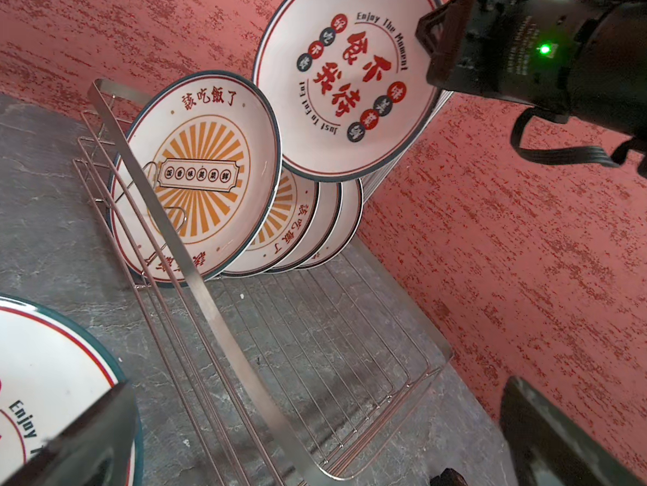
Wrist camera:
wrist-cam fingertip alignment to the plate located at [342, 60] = 2.8 cm right, 3.1 cm up
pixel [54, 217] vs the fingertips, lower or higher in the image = higher
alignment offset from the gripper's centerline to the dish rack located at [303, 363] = 1.5 cm left, 27.5 cm down
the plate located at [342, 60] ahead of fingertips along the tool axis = 31.5 cm
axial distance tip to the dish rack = 24.0 cm
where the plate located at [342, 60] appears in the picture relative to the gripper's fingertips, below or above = above
